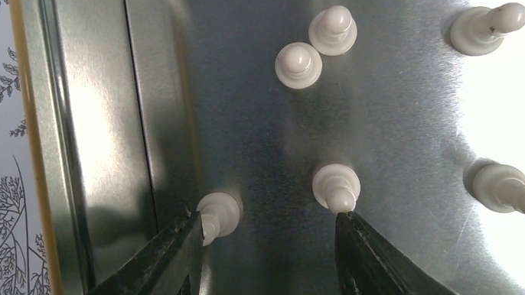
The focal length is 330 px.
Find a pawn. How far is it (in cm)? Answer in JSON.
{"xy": [482, 25], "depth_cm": 9.9}
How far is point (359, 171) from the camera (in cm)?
11.6
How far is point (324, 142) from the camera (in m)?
0.118
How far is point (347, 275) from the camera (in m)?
0.082
